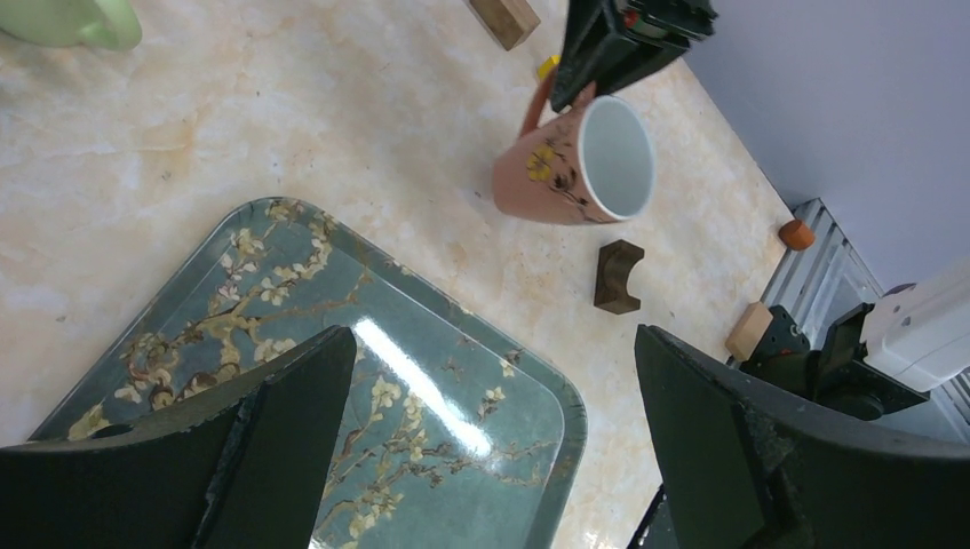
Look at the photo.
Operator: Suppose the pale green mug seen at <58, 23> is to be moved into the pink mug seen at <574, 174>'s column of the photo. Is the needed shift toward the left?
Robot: no
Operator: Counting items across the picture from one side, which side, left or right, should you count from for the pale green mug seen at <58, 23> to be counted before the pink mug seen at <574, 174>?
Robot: left
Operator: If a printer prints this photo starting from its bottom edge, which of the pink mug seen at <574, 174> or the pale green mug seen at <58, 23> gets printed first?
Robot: the pink mug
